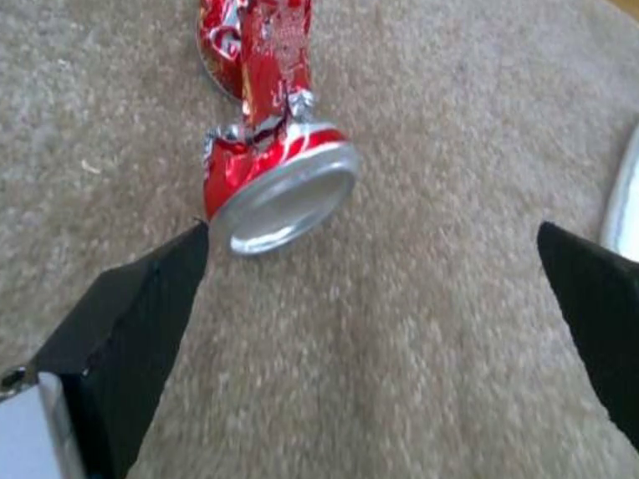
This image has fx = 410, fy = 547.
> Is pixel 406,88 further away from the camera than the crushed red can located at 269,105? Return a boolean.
true
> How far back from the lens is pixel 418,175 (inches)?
8.8 inches
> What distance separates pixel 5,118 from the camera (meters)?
0.155 meters
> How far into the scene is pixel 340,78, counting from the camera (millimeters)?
231 millimeters
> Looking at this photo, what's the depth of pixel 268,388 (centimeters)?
15.1 centimeters
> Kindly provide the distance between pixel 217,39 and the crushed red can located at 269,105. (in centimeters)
5.4 centimeters
